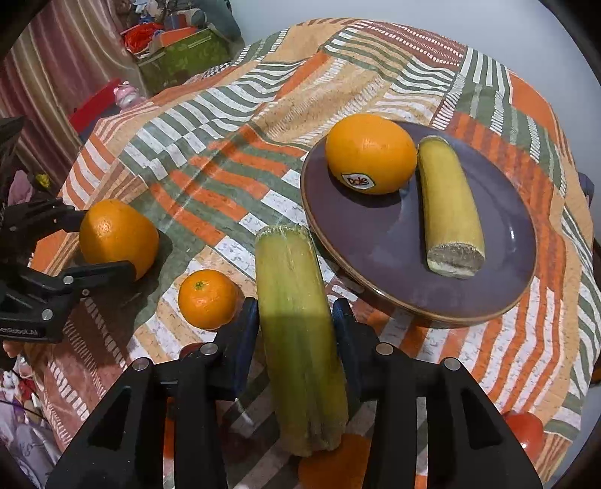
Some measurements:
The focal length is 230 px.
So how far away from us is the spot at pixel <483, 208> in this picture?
131 millimetres
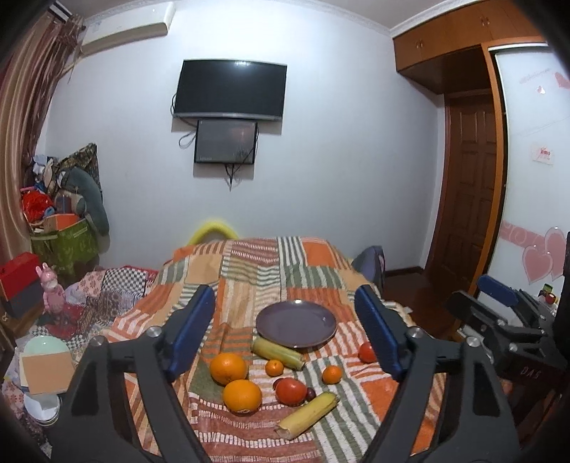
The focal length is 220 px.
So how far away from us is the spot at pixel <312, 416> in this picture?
230 millimetres
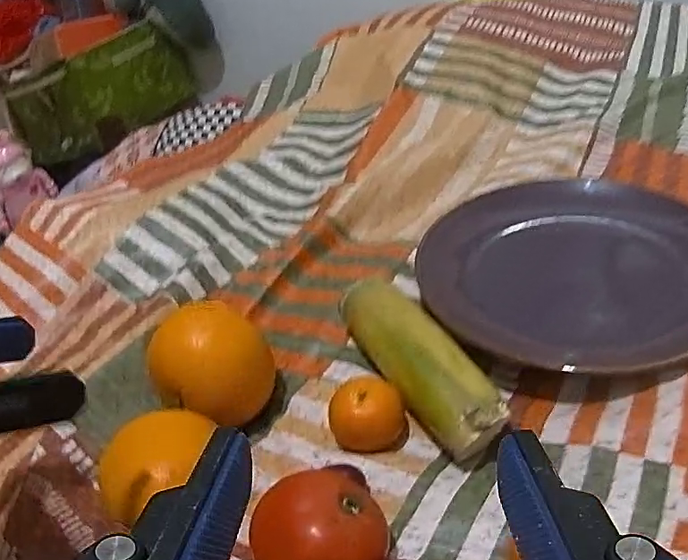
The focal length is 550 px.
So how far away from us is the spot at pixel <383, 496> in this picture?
217 millimetres
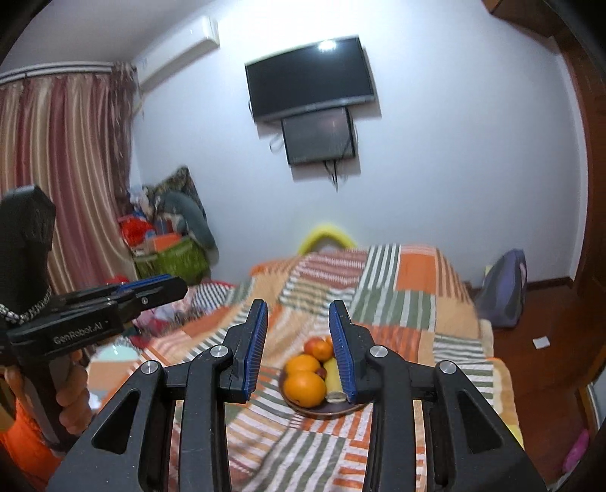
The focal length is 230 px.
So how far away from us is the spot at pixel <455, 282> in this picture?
549 millimetres
